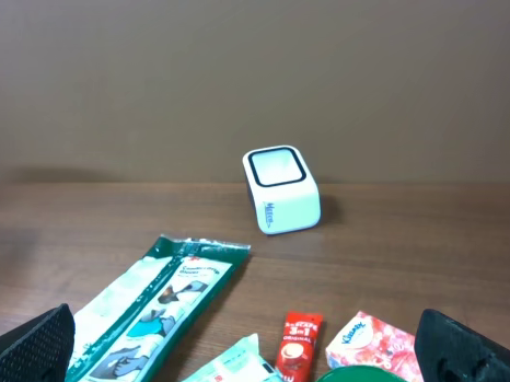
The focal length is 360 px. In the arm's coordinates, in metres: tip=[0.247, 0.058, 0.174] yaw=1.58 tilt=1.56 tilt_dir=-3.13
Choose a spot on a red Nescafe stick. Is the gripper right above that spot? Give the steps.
Red Nescafe stick: pixel (296, 355)
Spot straight below the gripper: below the image
Gap right in the image: about 0.021 m
Gap up in the image: about 0.140 m
Image right, in the arm's axes = (cos(yaw), sin(yaw)) = (cos(1.58), sin(1.58)) = (-0.009, 1.000)
Image up, in the arm's axes = (-sin(yaw), cos(yaw)) = (-1.000, -0.009)
Move = gap right * image right + gap up * image up = 0.021 * (-0.009, 1.000) + 0.140 * (-1.000, -0.009) = (-0.140, 0.020) m
New position = tip + move = (0.247, 0.058) + (-0.140, 0.020) = (0.107, 0.078) m
Distance to move = sqrt((-0.140)^2 + 0.020^2) = 0.141 m
Lined up (within 0.02 m)? 0.141 >= 0.02, so no
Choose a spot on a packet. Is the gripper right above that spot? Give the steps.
Packet: pixel (371, 344)
Spot straight below the gripper: below the image
Gap right in the image: about 0.082 m
Gap up in the image: about 0.138 m
Image right, in the arm's axes = (cos(yaw), sin(yaw)) = (cos(1.58), sin(1.58)) = (-0.009, 1.000)
Image up, in the arm's axes = (-sin(yaw), cos(yaw)) = (-1.000, -0.009)
Move = gap right * image right + gap up * image up = 0.082 * (-0.009, 1.000) + 0.138 * (-1.000, -0.009) = (-0.139, 0.081) m
New position = tip + move = (0.247, 0.058) + (-0.139, 0.081) = (0.108, 0.139) m
Distance to move = sqrt((-0.139)^2 + 0.081^2) = 0.161 m
Lined up (within 0.02 m)? 0.161 >= 0.02, so no
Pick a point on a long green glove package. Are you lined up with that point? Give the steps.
Long green glove package: pixel (137, 317)
Spot straight below the gripper: below the image
Gap right in the image: about -0.129 m
Gap up in the image: about 0.194 m
Image right, in the arm's axes = (cos(yaw), sin(yaw)) = (cos(1.58), sin(1.58)) = (-0.009, 1.000)
Image up, in the arm's axes = (-sin(yaw), cos(yaw)) = (-1.000, -0.009)
Move = gap right * image right + gap up * image up = -0.129 * (-0.009, 1.000) + 0.194 * (-1.000, -0.009) = (-0.193, -0.131) m
New position = tip + move = (0.247, 0.058) + (-0.193, -0.131) = (0.054, -0.073) m
Distance to move = sqrt((-0.193)^2 + (-0.131)^2) = 0.233 m
Lined up (within 0.02 m)? 0.233 >= 0.02, so no
